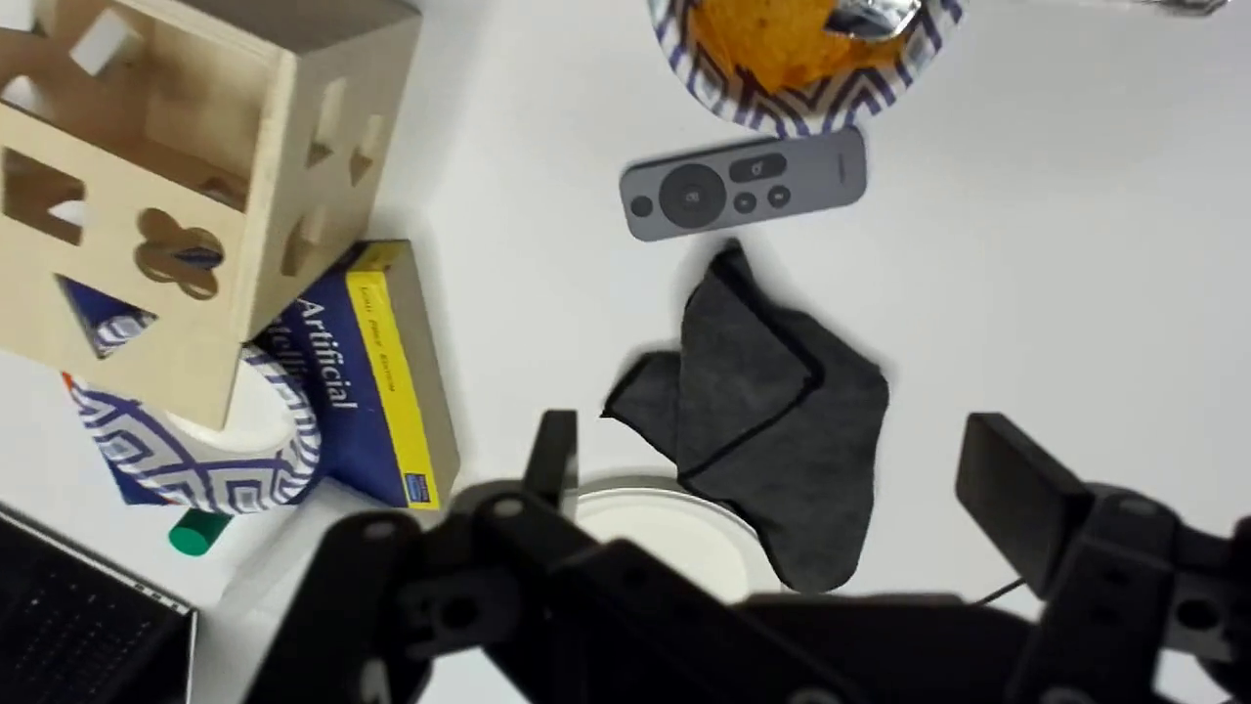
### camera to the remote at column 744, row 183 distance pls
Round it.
42 cm from the camera.

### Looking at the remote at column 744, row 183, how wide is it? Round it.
Best guess: 5 cm.

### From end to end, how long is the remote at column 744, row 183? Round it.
close to 14 cm

